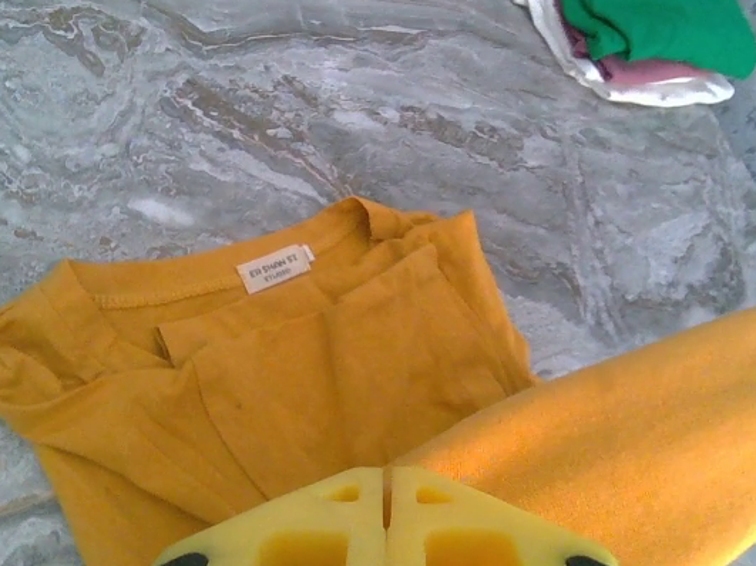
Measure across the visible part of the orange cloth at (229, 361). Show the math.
True span: about 26.9 cm
Endpoints: (43, 463), (474, 227)
Span in the image = sqrt((474 - 43)^2 + (463 - 227)^2) = 491 px
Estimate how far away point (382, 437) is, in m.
0.286
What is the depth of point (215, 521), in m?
0.234
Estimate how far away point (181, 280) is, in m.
0.281
